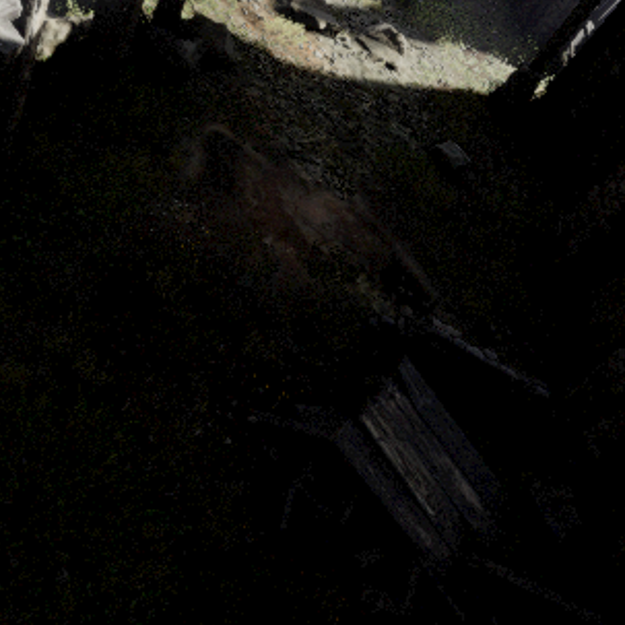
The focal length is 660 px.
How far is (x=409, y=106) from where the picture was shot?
559 inches

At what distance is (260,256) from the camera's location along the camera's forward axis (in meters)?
8.83

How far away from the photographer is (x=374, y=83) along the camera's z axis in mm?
14040

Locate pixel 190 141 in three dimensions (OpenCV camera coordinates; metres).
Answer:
(-1.85, -2.62, 9.53)

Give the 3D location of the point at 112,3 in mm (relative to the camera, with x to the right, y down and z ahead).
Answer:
(-2661, -4138, 8055)

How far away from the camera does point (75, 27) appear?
9209 millimetres

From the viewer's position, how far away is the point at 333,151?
38.6 feet

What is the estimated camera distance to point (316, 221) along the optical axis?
1007 centimetres

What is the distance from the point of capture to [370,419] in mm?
7084

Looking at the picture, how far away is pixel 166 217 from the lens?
334 inches

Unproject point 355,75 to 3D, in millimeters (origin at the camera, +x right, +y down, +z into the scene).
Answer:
(918, -5223, 13845)

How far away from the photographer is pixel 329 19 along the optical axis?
14.3 metres
